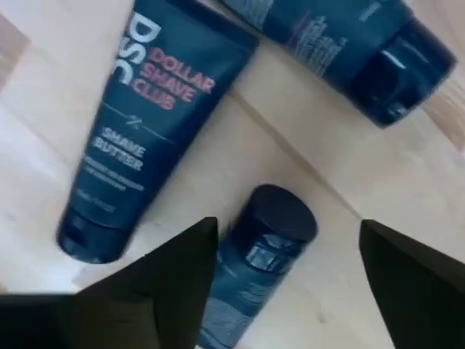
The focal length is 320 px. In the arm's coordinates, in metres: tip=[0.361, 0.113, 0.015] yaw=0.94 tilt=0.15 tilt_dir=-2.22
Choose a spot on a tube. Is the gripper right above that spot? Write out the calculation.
Tube: pixel (359, 40)
Spot straight below the gripper: (290, 225)
Gap right in the image ≈ 0.017 m
Gap up in the image ≈ 0.060 m
Image right, in the arm's axes = (cos(yaw), sin(yaw)) = (cos(0.94), sin(0.94)) = (0.590, 0.808)
Image up, in the arm's axes = (-sin(yaw), cos(yaw)) = (-0.808, 0.590)
Move = gap right × image right + gap up × image up = 0.017 × (0.590, 0.808) + 0.060 × (-0.808, 0.590) = (-0.038, 0.049) m
New position = tip + move = (0.361, 0.113) + (-0.038, 0.049) = (0.323, 0.162) m
Distance to move = √((-0.038)² + 0.049²) = 0.062 m
Lined up (within 0.02 m)? 0.062 ≥ 0.02, so no
